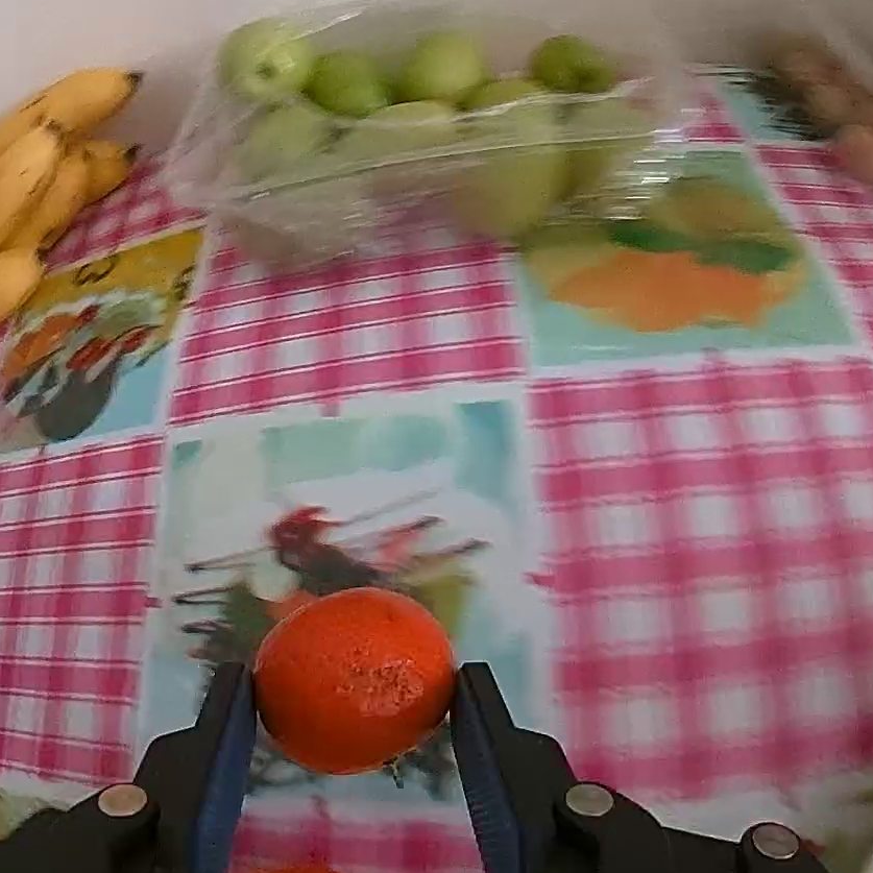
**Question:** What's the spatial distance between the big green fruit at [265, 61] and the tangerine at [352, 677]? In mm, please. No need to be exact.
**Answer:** 234

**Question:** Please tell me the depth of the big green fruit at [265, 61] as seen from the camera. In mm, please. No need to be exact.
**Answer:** 207

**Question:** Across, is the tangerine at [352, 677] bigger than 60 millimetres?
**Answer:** Nope.

